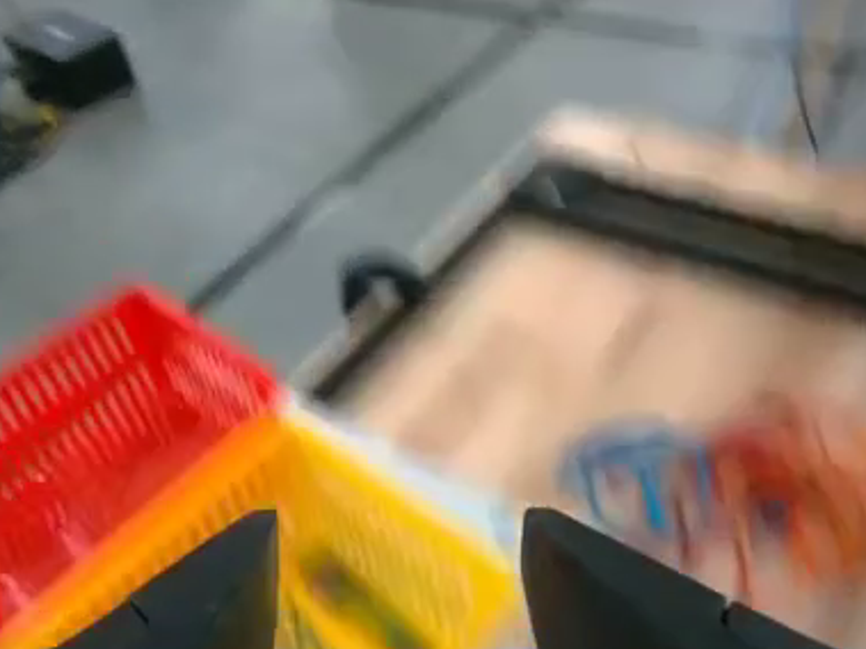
1. up/down in my cam frame to face the yellow basket at (355, 606)
Reply in plain English.
Looks like down.
2. how far is the yellow basket at (355, 606) in front of gripper along the direction its pointing
No need to be exact. Reply in plain English.
It's 13 cm.
